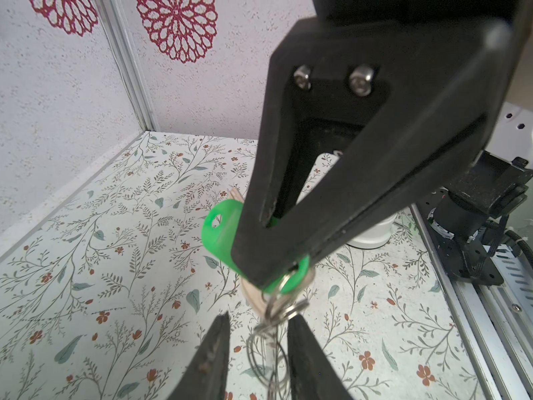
Where does the green tag at x=221, y=225 sit relative to the end effector, in its frame, along all three axes? 1.4cm to the left, 3.9cm up and 1.4cm forward
Shift needed to aim at the pale tag at x=251, y=294, excluding any forward motion? 0.2cm to the left and 3.0cm up
